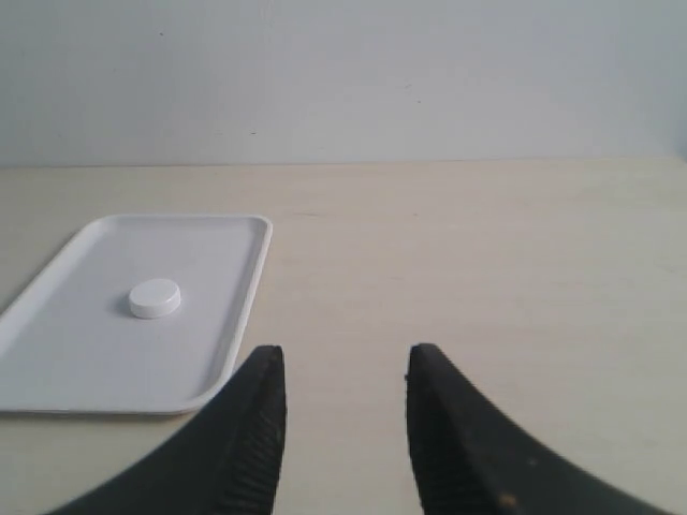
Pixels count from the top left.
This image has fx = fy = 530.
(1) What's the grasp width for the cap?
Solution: roughly 4.0cm
